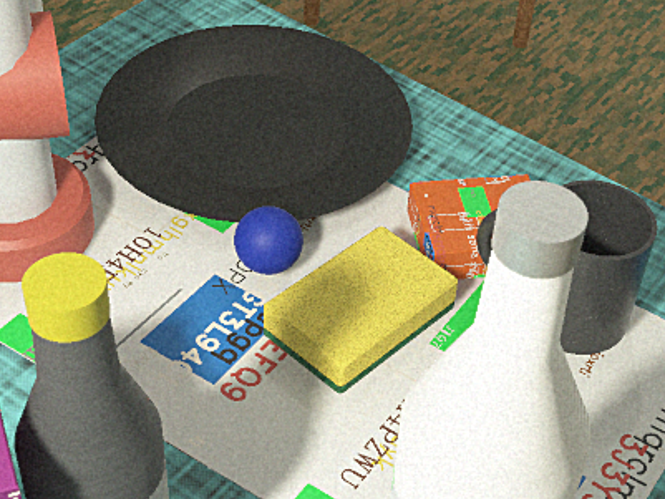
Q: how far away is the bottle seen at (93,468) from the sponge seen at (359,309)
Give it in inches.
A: Approximately 10.3 inches.
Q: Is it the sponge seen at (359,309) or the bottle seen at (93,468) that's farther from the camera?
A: The sponge.
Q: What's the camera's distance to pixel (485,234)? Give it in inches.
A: Approximately 30.0 inches.
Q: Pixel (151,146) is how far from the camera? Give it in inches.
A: Approximately 34.3 inches.
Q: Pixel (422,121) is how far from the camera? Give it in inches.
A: Approximately 36.2 inches.
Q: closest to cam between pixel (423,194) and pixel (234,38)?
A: Pixel (423,194).
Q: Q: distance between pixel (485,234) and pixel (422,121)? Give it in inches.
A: Approximately 7.1 inches.
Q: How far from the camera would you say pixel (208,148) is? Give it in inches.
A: Approximately 34.6 inches.
